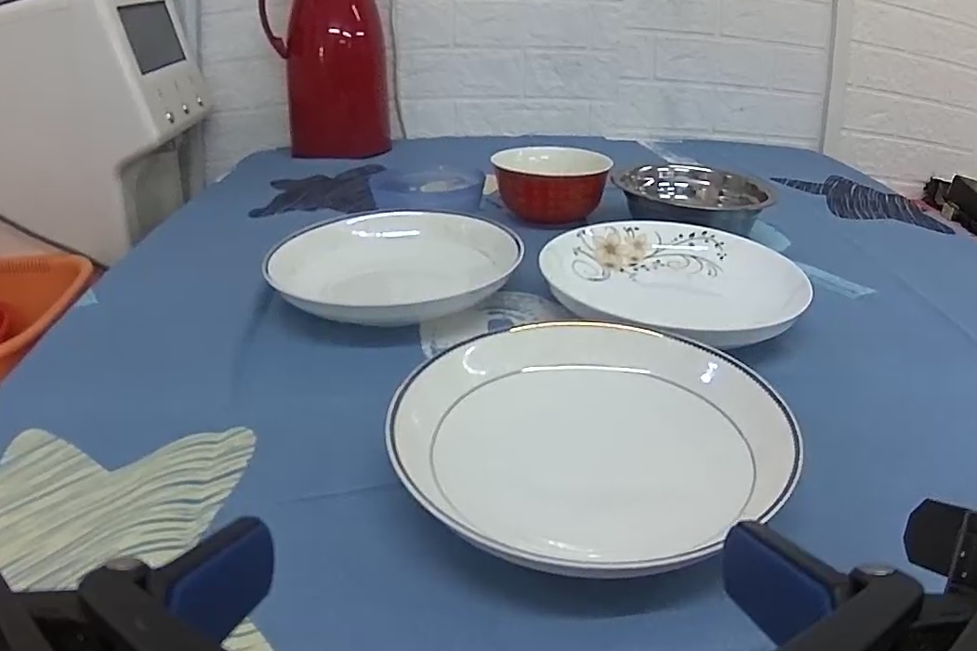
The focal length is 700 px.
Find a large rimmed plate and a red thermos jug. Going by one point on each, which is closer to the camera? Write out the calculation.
Large rimmed plate: at (604, 450), depth ~ 31.0 cm
Red thermos jug: at (336, 44), depth ~ 79.3 cm
Depths: 31.0 < 79.3
Closer to the camera: large rimmed plate
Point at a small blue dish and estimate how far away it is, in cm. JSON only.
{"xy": [455, 190], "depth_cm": 69.1}
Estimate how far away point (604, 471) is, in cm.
29.8
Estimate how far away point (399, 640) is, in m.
0.226
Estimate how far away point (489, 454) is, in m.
0.306
